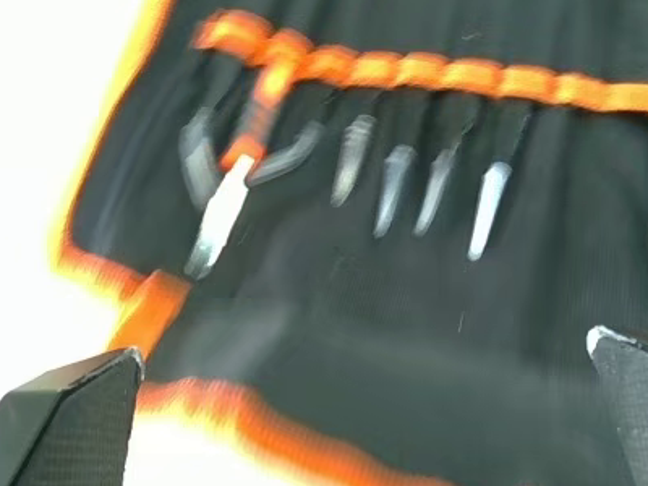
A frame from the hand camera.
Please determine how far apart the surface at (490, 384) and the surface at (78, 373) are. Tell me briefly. approx 10.4cm
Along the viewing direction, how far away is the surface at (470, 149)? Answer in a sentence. It's 19.6cm away.
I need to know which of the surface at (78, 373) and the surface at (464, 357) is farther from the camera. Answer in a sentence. The farther one is the surface at (464, 357).
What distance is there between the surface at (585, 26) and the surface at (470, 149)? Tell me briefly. Looks like 6.3cm.
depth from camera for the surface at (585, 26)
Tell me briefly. 21.5cm or so.
